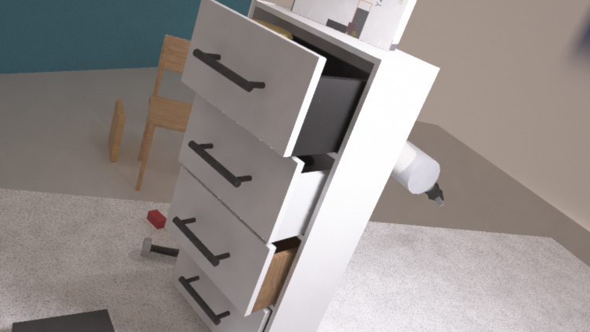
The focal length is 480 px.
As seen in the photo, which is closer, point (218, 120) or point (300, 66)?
point (300, 66)

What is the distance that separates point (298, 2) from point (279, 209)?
320mm

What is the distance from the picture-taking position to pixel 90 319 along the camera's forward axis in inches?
29.38

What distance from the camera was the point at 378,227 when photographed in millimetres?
1427

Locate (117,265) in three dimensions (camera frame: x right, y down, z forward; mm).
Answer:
(-341, 190, 912)

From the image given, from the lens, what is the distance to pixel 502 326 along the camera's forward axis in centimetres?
118.6

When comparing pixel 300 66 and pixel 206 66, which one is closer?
pixel 300 66

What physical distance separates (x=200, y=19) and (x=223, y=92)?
110 mm

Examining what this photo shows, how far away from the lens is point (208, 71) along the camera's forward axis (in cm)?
64.4

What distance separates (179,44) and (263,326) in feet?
7.791

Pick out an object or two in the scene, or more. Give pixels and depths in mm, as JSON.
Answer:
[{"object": "block", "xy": [156, 219], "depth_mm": 1051}, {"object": "box", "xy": [354, 2], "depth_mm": 681}, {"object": "bolt", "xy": [158, 249], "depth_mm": 959}]

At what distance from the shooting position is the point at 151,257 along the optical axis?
0.965m

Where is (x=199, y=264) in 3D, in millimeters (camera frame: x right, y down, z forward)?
(-153, 157, 763)

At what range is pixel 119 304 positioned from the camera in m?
0.830

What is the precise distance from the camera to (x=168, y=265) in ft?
3.151

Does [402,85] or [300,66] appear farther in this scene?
[402,85]

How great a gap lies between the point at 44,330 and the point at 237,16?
0.535 metres

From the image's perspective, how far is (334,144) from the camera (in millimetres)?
632
